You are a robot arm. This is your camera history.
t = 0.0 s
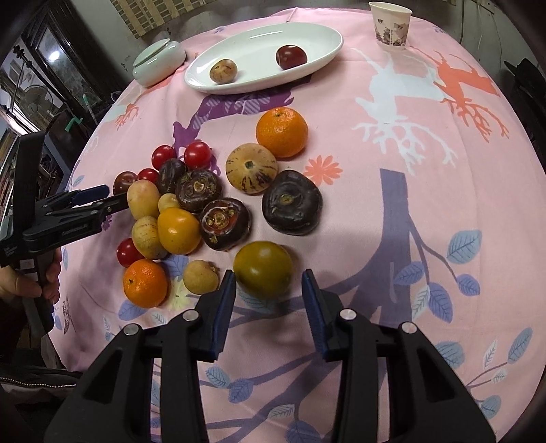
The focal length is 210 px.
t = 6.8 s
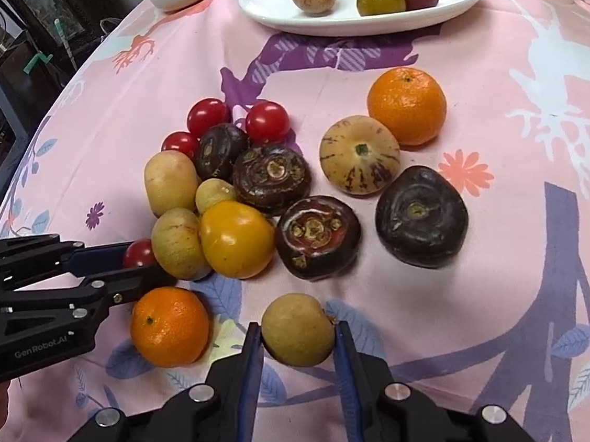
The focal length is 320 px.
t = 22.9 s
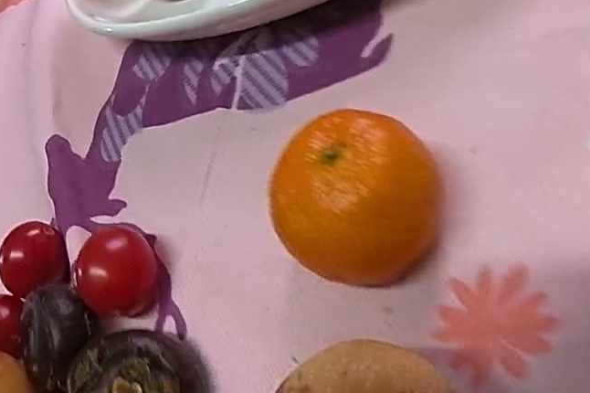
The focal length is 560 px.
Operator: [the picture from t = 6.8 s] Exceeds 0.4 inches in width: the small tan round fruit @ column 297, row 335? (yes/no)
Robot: Yes.
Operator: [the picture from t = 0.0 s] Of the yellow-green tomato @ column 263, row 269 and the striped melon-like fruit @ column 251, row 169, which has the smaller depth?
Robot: Looking at the yellow-green tomato @ column 263, row 269 and the striped melon-like fruit @ column 251, row 169, what sits nearer the lens is the yellow-green tomato.
